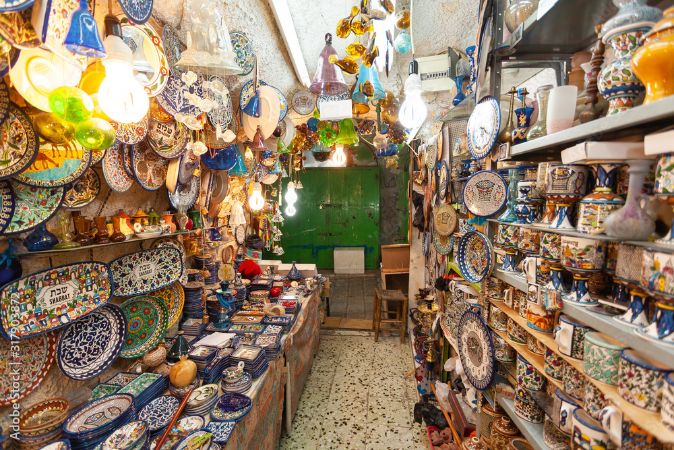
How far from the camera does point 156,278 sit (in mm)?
1858

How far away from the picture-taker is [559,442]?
3.37 feet

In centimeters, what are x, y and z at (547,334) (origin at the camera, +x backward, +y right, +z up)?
(-107, 74, -38)

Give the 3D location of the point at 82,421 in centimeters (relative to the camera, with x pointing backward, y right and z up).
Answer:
(-129, -108, -83)

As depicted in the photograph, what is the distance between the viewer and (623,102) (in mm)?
731

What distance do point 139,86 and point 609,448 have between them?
1.79 meters

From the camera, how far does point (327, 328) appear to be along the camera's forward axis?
4488 millimetres

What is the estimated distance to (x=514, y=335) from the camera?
50.6 inches

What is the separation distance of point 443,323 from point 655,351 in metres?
2.12

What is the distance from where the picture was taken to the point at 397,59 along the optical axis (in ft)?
9.88

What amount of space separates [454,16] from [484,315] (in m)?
2.24

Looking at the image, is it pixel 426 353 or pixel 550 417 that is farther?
pixel 426 353

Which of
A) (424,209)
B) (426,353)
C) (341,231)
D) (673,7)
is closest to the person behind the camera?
(673,7)

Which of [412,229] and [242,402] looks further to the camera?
[412,229]

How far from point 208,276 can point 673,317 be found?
2.98 meters

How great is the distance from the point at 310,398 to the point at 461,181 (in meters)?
2.45

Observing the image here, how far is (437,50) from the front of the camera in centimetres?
271

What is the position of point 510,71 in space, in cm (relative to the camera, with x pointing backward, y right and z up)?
(-196, 112, 99)

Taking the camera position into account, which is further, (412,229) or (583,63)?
(412,229)

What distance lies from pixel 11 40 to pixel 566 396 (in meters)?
1.82

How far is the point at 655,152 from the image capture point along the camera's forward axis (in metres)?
0.63

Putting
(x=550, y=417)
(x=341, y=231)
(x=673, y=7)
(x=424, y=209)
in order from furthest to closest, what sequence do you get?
(x=341, y=231)
(x=424, y=209)
(x=550, y=417)
(x=673, y=7)

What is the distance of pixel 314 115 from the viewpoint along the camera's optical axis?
3.67m
